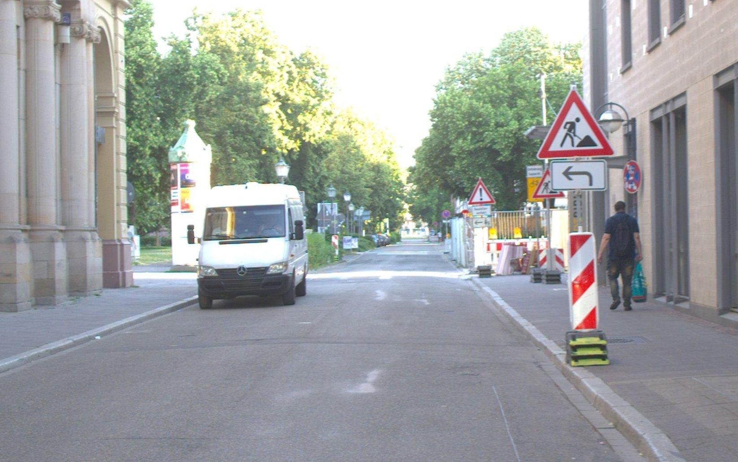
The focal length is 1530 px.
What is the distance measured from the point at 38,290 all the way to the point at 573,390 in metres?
14.9

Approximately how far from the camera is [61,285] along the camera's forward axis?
29.9 m

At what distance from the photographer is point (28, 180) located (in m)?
27.3

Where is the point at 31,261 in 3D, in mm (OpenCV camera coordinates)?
(-5964, 533, 27073)

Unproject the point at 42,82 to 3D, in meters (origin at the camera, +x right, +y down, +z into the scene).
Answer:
(-6.40, -2.90, 30.07)

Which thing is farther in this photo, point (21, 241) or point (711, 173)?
point (21, 241)

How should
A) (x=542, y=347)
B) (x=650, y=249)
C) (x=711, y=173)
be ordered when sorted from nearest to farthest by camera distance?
(x=542, y=347) < (x=711, y=173) < (x=650, y=249)

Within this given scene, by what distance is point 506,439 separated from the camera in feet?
36.9

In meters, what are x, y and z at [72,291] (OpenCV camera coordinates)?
(-5.82, 1.17, 30.05)

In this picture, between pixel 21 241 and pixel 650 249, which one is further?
pixel 21 241

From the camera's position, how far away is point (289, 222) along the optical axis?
104 ft

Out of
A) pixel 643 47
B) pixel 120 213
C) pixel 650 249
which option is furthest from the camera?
pixel 120 213

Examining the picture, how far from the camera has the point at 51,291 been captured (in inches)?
1176

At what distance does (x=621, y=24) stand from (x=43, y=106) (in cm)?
1225

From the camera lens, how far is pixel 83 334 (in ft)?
73.0

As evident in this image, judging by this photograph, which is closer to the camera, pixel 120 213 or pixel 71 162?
pixel 71 162

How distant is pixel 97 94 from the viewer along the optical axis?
32956mm

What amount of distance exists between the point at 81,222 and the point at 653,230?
12221mm

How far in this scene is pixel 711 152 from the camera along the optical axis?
884 inches

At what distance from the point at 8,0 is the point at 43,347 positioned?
30.4 feet

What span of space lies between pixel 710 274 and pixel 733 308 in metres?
1.74

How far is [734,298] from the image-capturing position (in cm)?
2100

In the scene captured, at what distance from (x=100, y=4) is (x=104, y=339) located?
12730 mm
